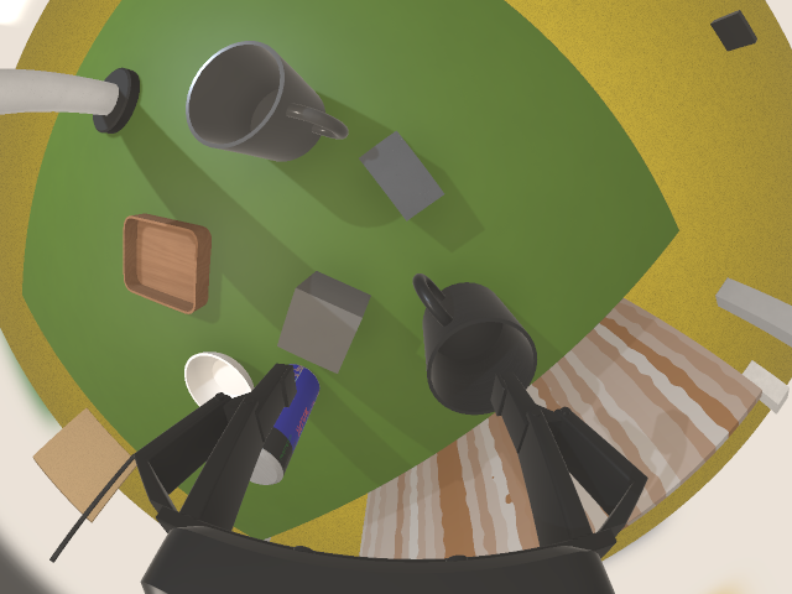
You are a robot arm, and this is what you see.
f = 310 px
- Say whether the arm needs to shift left or right to align with the block @ column 323, row 321.
- The block @ column 323, row 321? left.
- distance left right from fingers to the tray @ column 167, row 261? Give it in millimetres.
- It comes to 271 millimetres left.
- Say whether the mug @ column 248, row 99 is less than 100 millimetres from the pincer tips.
- No.
- Operator question: is the mug @ column 472, row 345 to the gripper's left in this view?
- No.
- How far left/right, up/down and in/out from the fingertips is the surface at column 613, row 272? Give it in millimetres.
- The move is 233 millimetres right, 35 millimetres up and 143 millimetres forward.
- by how far is the can above or below the gripper axis in the wrist cam image
Give it in millimetres.
- 87 millimetres down.
- side-to-side offset of the bowl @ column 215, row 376 from fingertips
Give it in millimetres.
- It comes to 230 millimetres left.
- Say whether the arm needs to shift left or right to align with the can.
- Left, that's it.
